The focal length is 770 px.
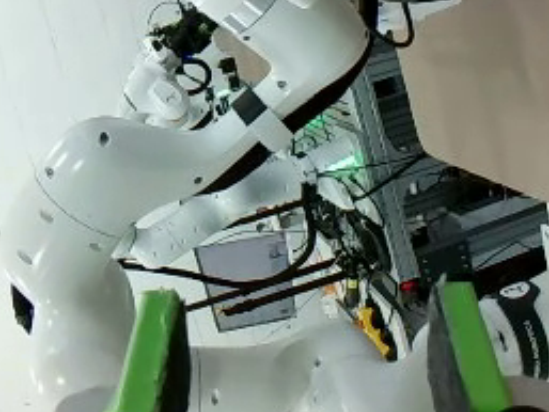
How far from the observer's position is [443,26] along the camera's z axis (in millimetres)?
832

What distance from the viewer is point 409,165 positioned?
6.317 feet

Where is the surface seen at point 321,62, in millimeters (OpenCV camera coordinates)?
(42, -127, 683)

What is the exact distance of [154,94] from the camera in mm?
1965

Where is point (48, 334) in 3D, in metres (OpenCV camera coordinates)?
(-0.203, 0.118, 0.674)

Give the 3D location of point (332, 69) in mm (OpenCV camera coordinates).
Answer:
(52, -122, 689)

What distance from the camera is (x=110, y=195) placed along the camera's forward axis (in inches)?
26.66

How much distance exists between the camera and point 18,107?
400.2cm

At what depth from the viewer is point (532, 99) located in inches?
26.77

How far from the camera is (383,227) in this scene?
199.3 cm

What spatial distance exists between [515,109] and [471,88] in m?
0.094

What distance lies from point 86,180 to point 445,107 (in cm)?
44.3

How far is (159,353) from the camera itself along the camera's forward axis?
0.125 meters

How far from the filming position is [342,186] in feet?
6.385
